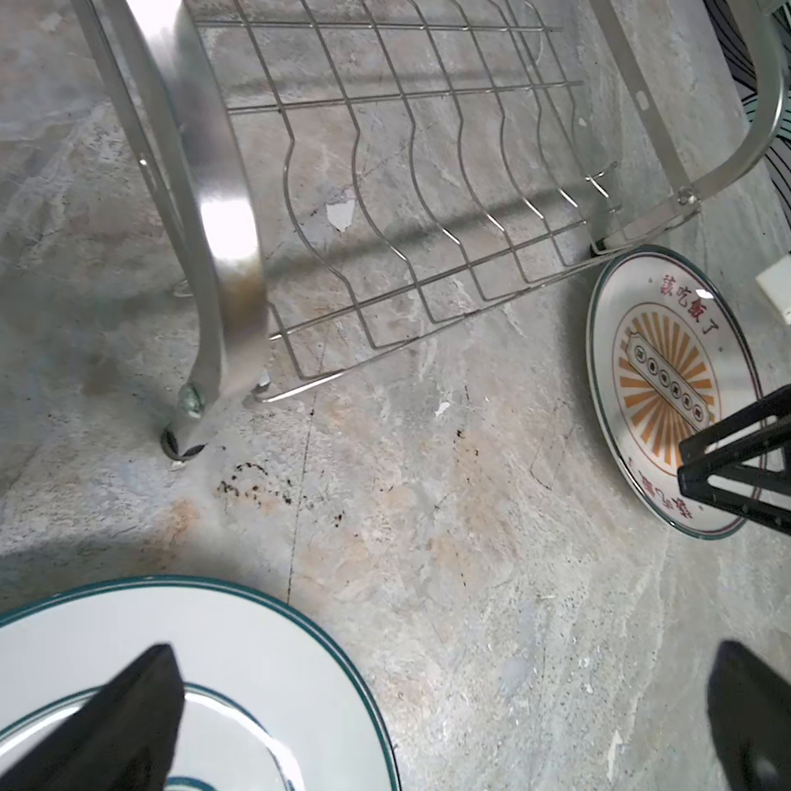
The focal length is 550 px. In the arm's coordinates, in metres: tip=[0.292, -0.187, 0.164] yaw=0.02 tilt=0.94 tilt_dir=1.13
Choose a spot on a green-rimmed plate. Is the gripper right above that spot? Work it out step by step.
Green-rimmed plate: pixel (285, 746)
Where the gripper would land: (245, 614)
Gap right in the image ~ 0.026 m
Gap up in the image ~ -0.048 m
Image right, in the arm's axes = (cos(yaw), sin(yaw)) = (cos(0.02), sin(0.02)) = (1.000, 0.020)
Image up, in the arm's axes = (-sin(yaw), cos(yaw)) = (-0.020, 1.000)
Move = gap right * image right + gap up * image up = 0.026 * (1.000, 0.020) + (-0.048) * (-0.020, 1.000) = (0.027, -0.047) m
New position = tip + move = (0.292, -0.187) + (0.027, -0.047) = (0.319, -0.234) m
Distance to move = sqrt(0.027**2 + (-0.047)**2) = 0.054 m
Lined up (within 0.02 m)? 0.054 >= 0.02, so no
